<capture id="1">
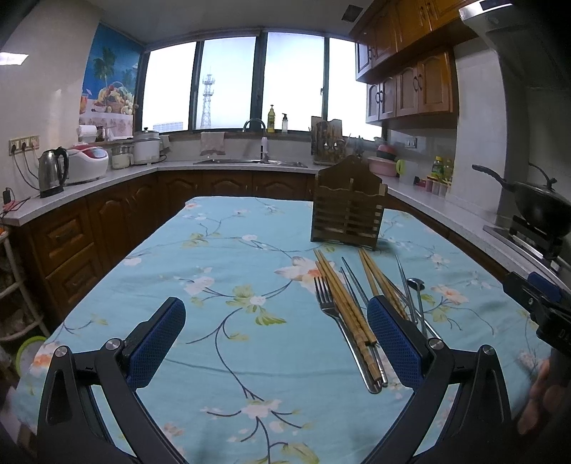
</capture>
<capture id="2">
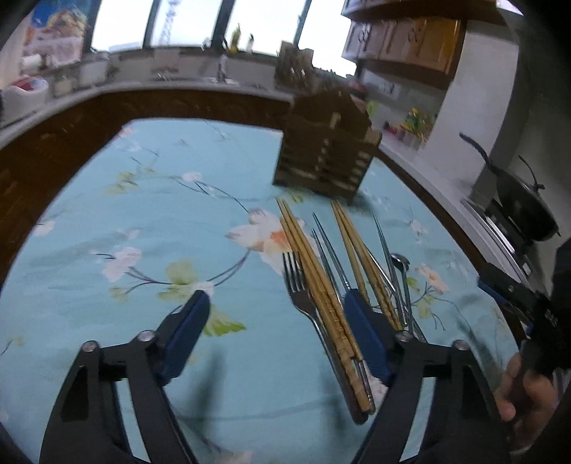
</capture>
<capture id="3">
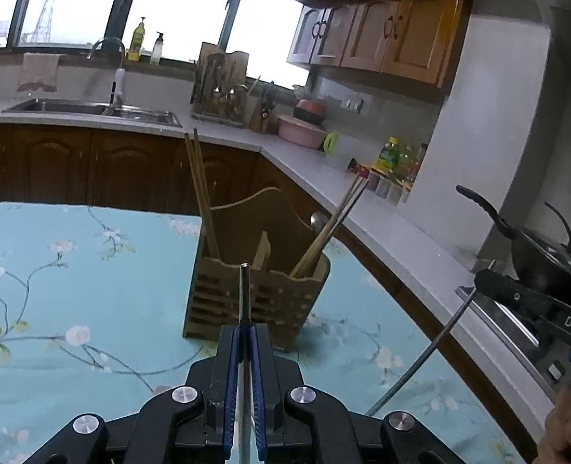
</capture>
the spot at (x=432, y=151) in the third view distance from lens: 96.9 cm.
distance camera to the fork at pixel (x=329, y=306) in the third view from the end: 26.7 cm.
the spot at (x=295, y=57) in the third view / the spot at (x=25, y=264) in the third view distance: 179.3 cm.
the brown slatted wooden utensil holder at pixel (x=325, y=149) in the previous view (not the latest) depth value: 30.9 cm.
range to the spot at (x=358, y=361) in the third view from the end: 18.4 cm.
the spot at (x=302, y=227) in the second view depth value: 28.5 cm.
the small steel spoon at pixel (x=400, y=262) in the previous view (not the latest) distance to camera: 26.9 cm.
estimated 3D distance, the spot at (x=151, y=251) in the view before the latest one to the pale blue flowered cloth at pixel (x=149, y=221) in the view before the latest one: 4.7 cm.
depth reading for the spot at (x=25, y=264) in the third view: 34.3 cm.
